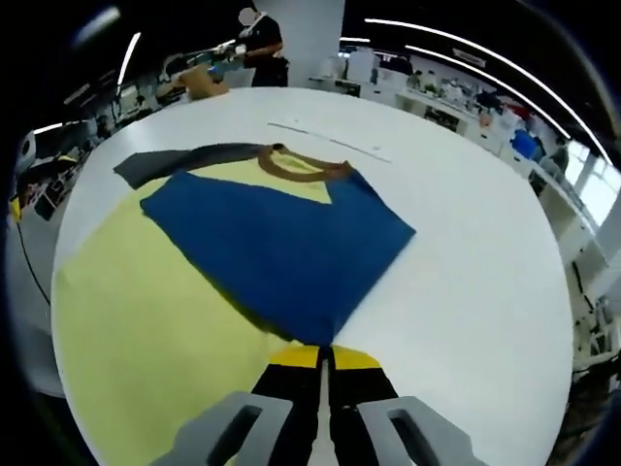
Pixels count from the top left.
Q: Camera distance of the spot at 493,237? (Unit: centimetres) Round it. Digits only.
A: 22
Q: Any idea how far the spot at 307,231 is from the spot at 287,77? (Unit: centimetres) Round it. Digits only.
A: 267
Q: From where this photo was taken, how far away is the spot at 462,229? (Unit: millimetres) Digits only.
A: 218
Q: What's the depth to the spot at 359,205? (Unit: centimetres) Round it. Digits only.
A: 21
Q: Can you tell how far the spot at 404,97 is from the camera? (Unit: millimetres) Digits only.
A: 1727
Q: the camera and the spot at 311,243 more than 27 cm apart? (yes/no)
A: No.
